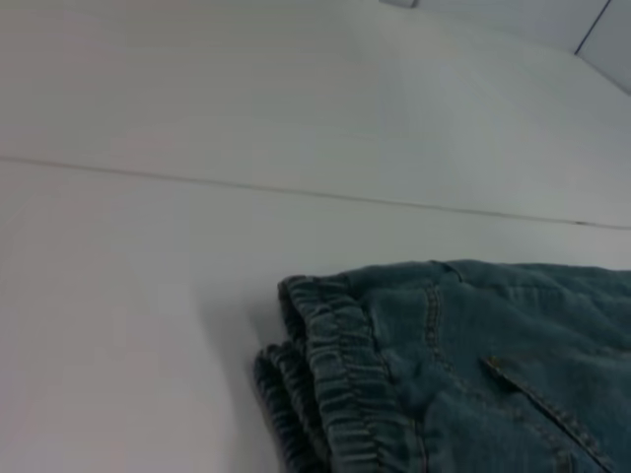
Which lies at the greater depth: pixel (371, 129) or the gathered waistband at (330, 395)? pixel (371, 129)
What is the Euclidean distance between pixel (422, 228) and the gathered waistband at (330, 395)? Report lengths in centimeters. 24.1 centimeters
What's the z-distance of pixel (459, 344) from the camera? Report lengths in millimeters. 361 millimeters
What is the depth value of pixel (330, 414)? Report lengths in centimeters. 27.5 centimeters
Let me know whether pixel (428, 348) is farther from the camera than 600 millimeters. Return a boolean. false
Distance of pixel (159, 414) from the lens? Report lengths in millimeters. 281 millimeters
